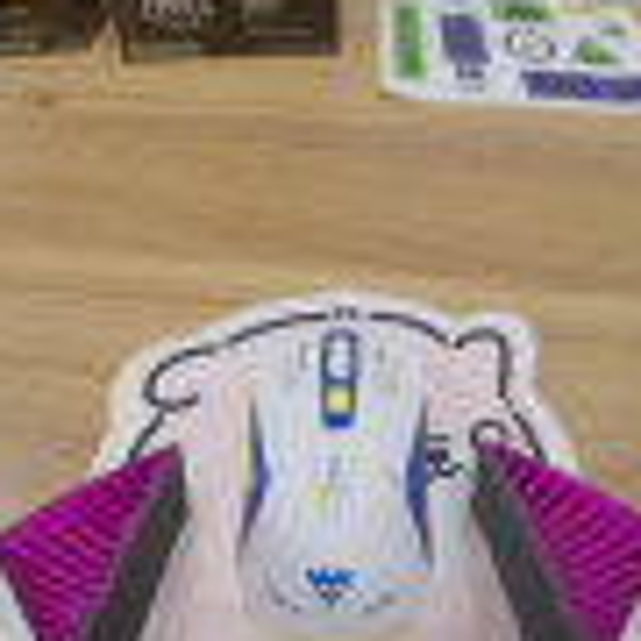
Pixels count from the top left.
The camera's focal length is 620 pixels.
How much distance separates the camera from point <438, 331>? Reply in plain English.
Seen from the camera, point <438, 331> lies at a depth of 26.3 cm.

So how far away from us is point <502, 217> in this picture? Reply in plain English.
Point <502, 217> appears at a camera distance of 30.1 cm.

Hey, which is nearer the camera, point <473, 601> or point <551, 352>? Reply in plain English.
Looking at point <473, 601> and point <551, 352>, what sits nearer the lens is point <473, 601>.

Tell me the distance from the viewpoint to point <616, 274>. Reply in plain English.
In this image, the depth of point <616, 274> is roughly 27.7 cm.

Can you tell how far point <67, 623> is from the camera? Reply in plain English.
The camera sees point <67, 623> at a depth of 9.0 cm.

distance from camera to point <24, 252>? Reply in plain English.
The distance from the camera to point <24, 252> comes out to 30.2 cm.

